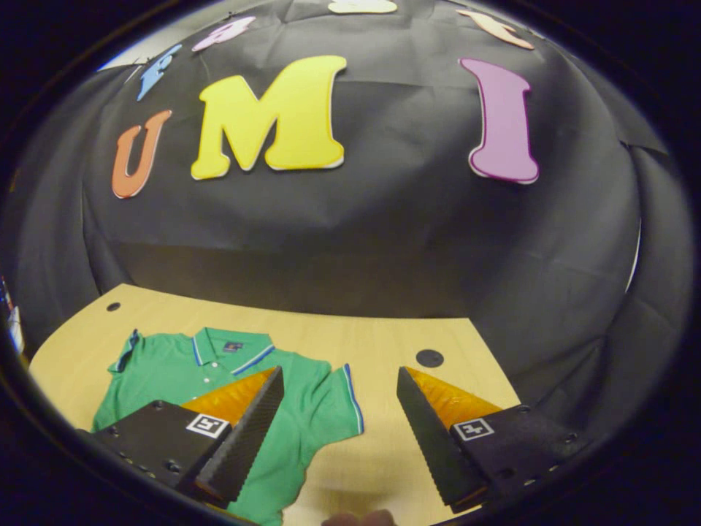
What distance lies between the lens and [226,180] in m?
0.402

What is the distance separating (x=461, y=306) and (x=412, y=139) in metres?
0.428

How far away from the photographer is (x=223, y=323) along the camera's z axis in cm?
46.3

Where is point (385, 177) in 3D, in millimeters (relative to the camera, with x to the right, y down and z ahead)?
(59, -164, 368)

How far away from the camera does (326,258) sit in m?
0.450

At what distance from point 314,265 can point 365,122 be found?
0.323 meters

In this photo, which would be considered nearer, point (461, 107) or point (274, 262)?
point (461, 107)

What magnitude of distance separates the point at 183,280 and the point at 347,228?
1.540 ft

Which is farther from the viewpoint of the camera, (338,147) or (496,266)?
(496,266)

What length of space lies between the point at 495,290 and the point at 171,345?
0.724 m

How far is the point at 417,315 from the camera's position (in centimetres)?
53.4

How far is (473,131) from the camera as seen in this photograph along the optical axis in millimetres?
305

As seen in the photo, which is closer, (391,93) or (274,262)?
(391,93)

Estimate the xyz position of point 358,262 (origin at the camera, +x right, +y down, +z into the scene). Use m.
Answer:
(0.015, -0.001, 0.452)

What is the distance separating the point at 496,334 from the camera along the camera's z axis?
48.0cm

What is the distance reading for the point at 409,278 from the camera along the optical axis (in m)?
0.470

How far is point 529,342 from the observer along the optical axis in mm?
443
